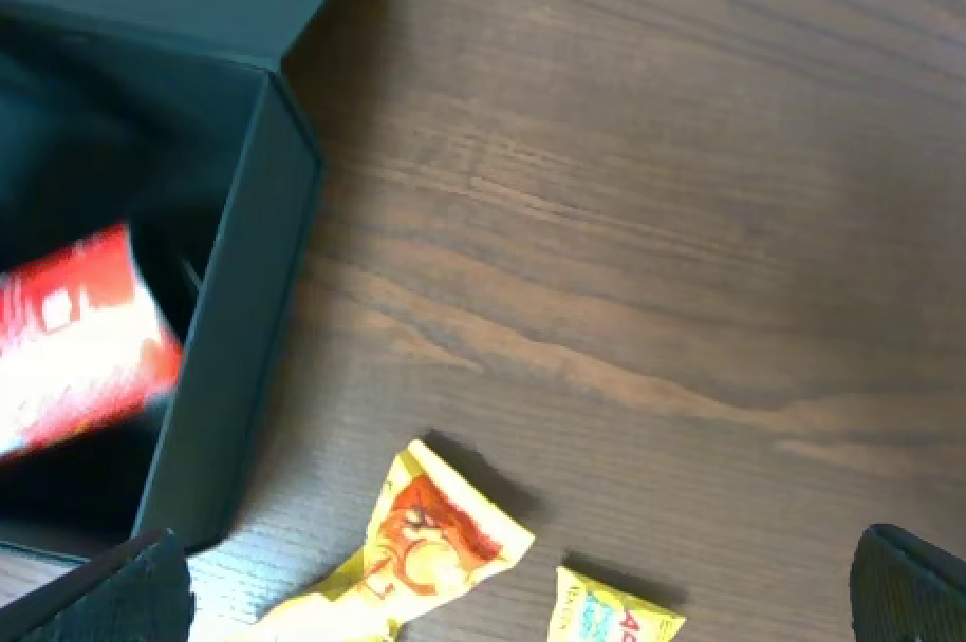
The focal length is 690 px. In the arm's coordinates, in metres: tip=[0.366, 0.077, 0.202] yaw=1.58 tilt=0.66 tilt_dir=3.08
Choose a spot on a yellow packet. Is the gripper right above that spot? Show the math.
Yellow packet: pixel (611, 630)
Going straight down, the gripper lands at: (484, 522)
Error right in the image ≈ 0.051 m
Error up in the image ≈ -0.041 m
Image right, in the arm's axes = (cos(yaw), sin(yaw)) = (cos(1.58), sin(1.58)) = (-0.009, 1.000)
Image up, in the arm's axes = (-sin(yaw), cos(yaw)) = (-1.000, -0.009)
Move = error right × image right + error up × image up = 0.051 × (-0.009, 1.000) + (-0.041) × (-1.000, -0.009) = (0.041, 0.051) m
Goal = tip + move = (0.366, 0.077) + (0.041, 0.051) = (0.407, 0.128) m
Distance to move = √(0.041² + 0.051²) = 0.065 m
Lined up (within 0.02 m)? 0.065 ≥ 0.02, so no
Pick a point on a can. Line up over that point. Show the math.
Can: pixel (39, 357)
Going straight down, the gripper lands at: (484, 522)
Error right in the image ≈ -0.159 m
Error up in the image ≈ 0.056 m
Image right, in the arm's axes = (cos(yaw), sin(yaw)) = (cos(1.58), sin(1.58)) = (-0.009, 1.000)
Image up, in the arm's axes = (-sin(yaw), cos(yaw)) = (-1.000, -0.009)
Move = error right × image right + error up × image up = -0.159 × (-0.009, 1.000) + 0.056 × (-1.000, -0.009) = (-0.055, -0.160) m
Goal = tip + move = (0.366, 0.077) + (-0.055, -0.160) = (0.311, -0.083) m
Distance to move = √((-0.055)² + (-0.160)²) = 0.169 m
Lined up already (within 0.02 m)? 0.169 ≥ 0.02, so no
